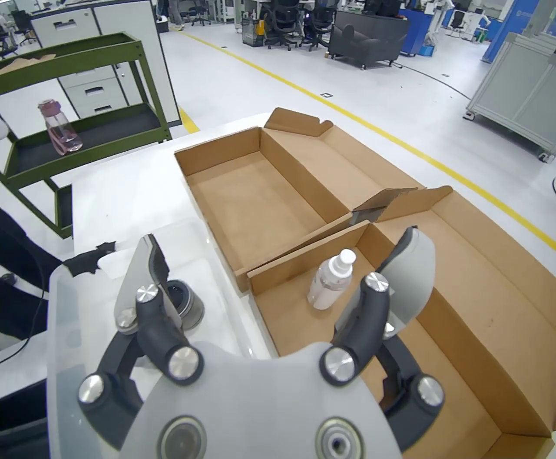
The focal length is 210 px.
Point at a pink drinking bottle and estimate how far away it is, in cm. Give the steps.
Location: (57, 128)
Edge pixels: (48, 133), (68, 121)
Size in pixels = √((68 - 48)² + (133 - 121)²) = 23 px
Actual size ≈ 9.7 cm
Distance = focal length × actual size / size in pixels = 210 × 9.7 / 23 = 88.6 cm
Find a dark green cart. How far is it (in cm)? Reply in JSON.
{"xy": [82, 64], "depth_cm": 63.1}
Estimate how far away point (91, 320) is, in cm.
30.0
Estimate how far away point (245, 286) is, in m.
0.309
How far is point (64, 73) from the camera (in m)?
0.617
